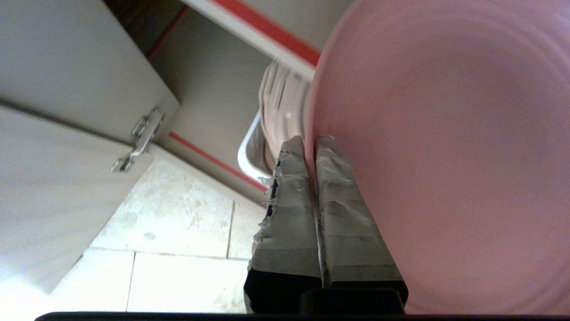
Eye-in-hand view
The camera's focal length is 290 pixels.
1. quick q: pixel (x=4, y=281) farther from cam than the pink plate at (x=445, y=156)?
yes
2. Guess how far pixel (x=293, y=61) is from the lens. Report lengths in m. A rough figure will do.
That's 0.15m.
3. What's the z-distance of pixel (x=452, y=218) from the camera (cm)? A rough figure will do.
Around 17cm.
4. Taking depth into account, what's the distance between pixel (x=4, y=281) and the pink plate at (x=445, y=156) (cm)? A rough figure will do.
Straight line: 47cm.
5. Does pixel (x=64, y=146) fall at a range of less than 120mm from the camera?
no
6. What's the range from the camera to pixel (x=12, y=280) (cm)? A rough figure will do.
Somewhere near 35cm.
